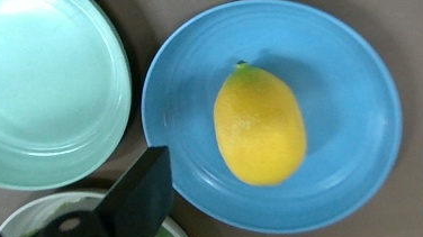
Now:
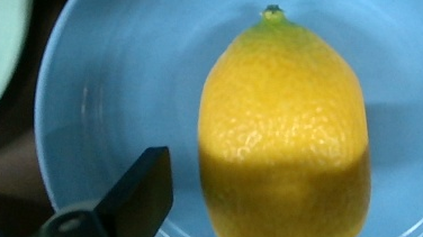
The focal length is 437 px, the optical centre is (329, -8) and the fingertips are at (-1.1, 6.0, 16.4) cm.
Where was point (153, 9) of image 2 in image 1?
[187, 68]
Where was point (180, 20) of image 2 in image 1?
[202, 71]
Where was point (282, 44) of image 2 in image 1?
[244, 81]
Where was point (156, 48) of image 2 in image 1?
[193, 87]
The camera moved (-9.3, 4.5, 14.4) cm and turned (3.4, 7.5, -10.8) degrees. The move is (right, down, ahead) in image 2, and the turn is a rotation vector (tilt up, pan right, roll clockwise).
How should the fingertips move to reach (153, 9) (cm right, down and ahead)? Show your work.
In image 1: (187, 68)
Lens distortion: small
With the camera's turn undone = (187, 68) rotated by (-3.4, -7.5, 10.8) degrees = (104, 64)
Parallax in y = 64 - 9 = 55 px
Pixels from centre = 64 - (-8) = 72 px
Depth = (focal length × move down - pixels from centre × move ahead) / parallax = (437 × 4.5 - 72 × 14.4) / 55 = (1966.5 - 1036.8) / 55 = 929.7 / 55 = 16.9 cm
Right of the camera = (x - centre x) × depth / focal length = (153 - 329) × 16.9 / 437 = -6.8 cm
Down from the camera = (y - centre y) × depth / focal length = (9 - (-8)) × 16.9 / 437 = 0.7 cm
From the fingertips = (right, down, depth) - fingertips = (-6.8, 0.7, 16.9) - (-1.1, 6.0, 16.4) = (-5.7, -5.3, 0.5) cm
Is that point where the fingertips would close? no
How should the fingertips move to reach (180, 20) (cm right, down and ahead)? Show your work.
In image 1: (202, 71)
Lens distortion: small
With the camera's turn undone = (202, 71) rotated by (-3.4, -7.5, 10.8) degrees = (119, 70)
Parallax in x = 119 - 180 = -61 px
Pixels from centre = 119 - 329 = -210 px
Depth = (focal length × move right - pixels from centre × move ahead) / parallax = (437 × (-9.3) - (-210) × 14.4) / (-61) = (-4064.1 - (-3024)) / (-61) = -1040.1 / (-61) = 17.1 cm
Right of the camera = (x - centre x) × depth / focal length = (180 - 329) × 17.1 / 437 = -5.8 cm
Down from the camera = (y - centre y) × depth / focal length = (20 - (-8)) × 17.1 / 437 = 1.1 cm
From the fingertips = (right, down, depth) - fingertips = (-5.8, 1.1, 17.1) - (-1.1, 6.0, 16.4) = (-4.7, -4.9, 0.7) cm
Is that point where the fingertips would close? no
